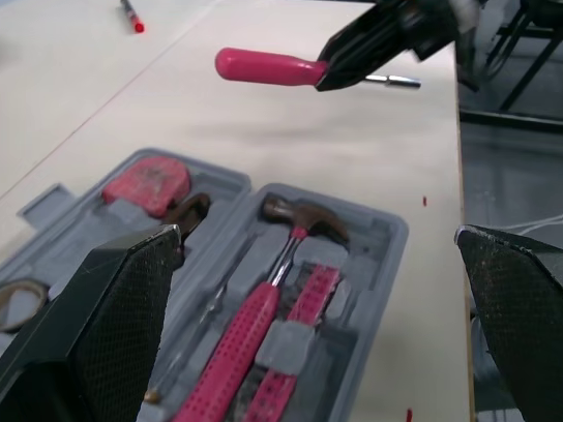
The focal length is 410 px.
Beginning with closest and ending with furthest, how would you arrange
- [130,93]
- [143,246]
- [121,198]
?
[143,246] < [121,198] < [130,93]

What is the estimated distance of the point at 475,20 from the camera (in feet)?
0.861

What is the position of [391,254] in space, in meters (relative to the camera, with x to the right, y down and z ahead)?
(0.076, 0.030, 0.283)

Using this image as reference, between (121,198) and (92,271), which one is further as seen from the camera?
(121,198)

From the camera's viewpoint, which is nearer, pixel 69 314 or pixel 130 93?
pixel 69 314

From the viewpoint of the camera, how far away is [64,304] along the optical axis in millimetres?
63

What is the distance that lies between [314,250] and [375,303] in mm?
55

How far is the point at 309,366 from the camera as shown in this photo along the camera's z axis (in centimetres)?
23.1

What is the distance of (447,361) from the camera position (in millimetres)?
246

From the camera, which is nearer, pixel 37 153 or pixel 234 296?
pixel 234 296

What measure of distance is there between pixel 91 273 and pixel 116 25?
0.677 m

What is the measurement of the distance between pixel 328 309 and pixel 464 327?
0.091 meters

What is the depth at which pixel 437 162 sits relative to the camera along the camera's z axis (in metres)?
0.384

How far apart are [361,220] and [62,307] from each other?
264mm

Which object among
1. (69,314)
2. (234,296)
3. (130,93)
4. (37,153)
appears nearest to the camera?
(69,314)

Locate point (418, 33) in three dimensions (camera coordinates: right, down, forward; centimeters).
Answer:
(9.2, -11.9, 27.1)

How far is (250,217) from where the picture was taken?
308 mm

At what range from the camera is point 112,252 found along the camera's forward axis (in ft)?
0.246

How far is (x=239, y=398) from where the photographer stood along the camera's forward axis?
0.213m

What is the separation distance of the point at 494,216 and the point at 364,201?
3.432 ft

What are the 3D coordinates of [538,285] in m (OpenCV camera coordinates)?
(0.045, 0.013, 0.072)

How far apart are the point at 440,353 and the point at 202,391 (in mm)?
144

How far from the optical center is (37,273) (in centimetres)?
27.7
